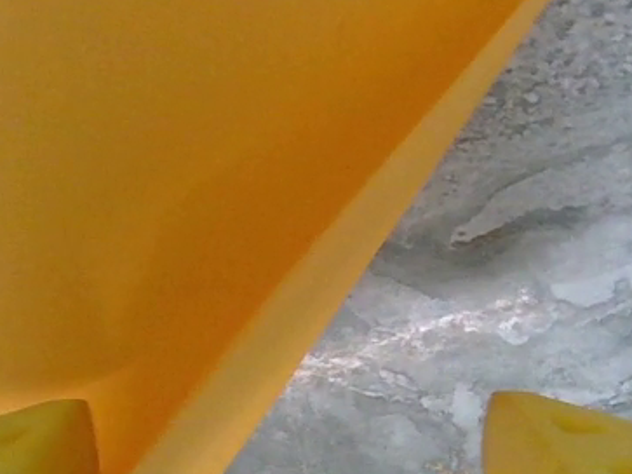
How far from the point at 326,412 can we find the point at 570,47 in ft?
0.245

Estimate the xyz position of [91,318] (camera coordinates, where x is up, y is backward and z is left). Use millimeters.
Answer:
(-14, -114, 38)

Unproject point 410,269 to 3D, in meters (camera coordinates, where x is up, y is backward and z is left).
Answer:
(-0.005, -0.116, -0.016)

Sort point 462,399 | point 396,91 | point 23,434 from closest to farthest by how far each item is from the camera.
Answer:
point 23,434 < point 396,91 < point 462,399

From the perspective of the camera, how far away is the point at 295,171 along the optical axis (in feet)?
0.346

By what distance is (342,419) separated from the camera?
0.418 feet

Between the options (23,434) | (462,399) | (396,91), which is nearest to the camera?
(23,434)

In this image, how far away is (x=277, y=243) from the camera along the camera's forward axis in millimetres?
109

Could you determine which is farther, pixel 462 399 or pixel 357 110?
pixel 462 399

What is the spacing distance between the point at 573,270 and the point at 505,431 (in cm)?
3.8

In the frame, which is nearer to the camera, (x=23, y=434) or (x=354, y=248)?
(x=23, y=434)

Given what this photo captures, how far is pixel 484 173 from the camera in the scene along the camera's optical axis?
110 mm

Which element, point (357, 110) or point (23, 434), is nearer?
point (23, 434)

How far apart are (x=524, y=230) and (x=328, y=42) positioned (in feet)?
0.149

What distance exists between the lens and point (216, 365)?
11.7 cm

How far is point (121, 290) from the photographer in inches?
4.43

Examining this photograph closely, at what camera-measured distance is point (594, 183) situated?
0.111 meters

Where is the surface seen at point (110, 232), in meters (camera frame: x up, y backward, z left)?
(0.001, -0.109, 0.033)

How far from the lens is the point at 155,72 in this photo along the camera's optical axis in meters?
0.100

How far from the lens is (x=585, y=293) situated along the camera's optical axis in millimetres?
119

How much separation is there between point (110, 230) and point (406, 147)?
4.9 cm
